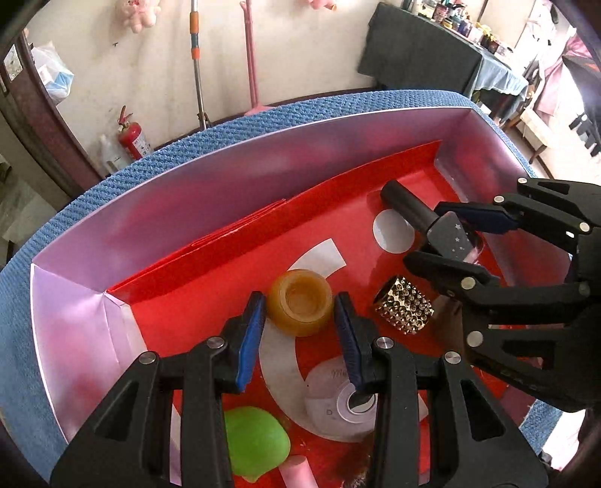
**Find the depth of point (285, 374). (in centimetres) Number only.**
11.2

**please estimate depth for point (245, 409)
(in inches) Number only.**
3.5

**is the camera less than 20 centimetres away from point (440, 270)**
yes

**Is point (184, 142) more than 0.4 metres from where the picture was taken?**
no

